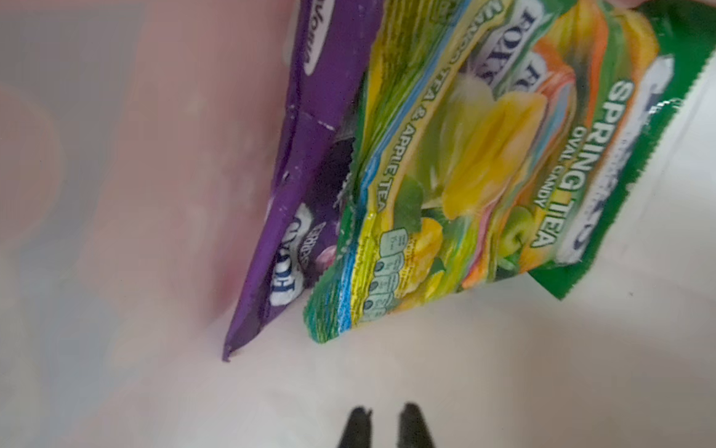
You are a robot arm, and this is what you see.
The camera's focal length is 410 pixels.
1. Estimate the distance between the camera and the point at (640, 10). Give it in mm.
Roughly 136 mm from the viewpoint.
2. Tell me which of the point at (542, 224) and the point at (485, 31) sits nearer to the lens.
That would be the point at (485, 31).
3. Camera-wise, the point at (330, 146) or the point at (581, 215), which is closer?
The point at (330, 146) is in front.
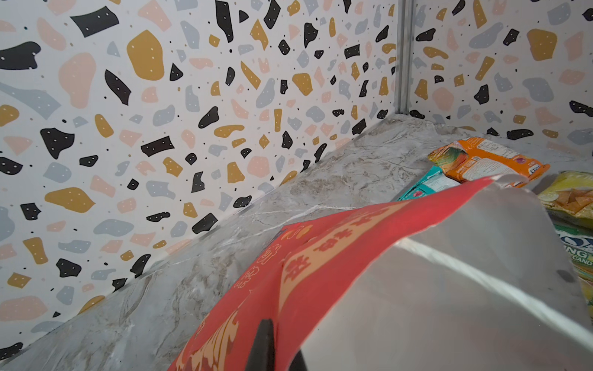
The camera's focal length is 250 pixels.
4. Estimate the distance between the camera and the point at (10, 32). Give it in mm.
Roughly 284 mm from the viewpoint.
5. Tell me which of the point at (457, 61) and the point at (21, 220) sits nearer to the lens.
That would be the point at (21, 220).
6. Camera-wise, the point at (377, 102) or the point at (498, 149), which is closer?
The point at (498, 149) is in front.
